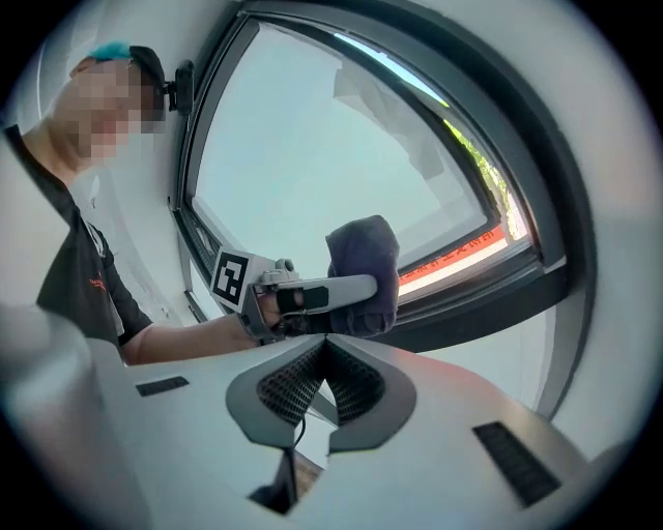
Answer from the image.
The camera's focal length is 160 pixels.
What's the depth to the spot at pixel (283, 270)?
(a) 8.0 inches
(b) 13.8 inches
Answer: a
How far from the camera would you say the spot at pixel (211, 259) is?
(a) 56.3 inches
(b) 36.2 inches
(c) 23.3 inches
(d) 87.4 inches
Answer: c
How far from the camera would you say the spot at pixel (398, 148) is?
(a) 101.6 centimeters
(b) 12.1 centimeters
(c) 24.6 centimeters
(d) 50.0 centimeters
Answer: c
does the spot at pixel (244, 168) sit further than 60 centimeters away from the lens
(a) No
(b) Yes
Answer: a
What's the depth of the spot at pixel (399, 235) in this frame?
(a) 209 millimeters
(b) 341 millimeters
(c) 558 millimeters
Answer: b
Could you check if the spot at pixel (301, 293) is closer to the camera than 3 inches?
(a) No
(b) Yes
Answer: a
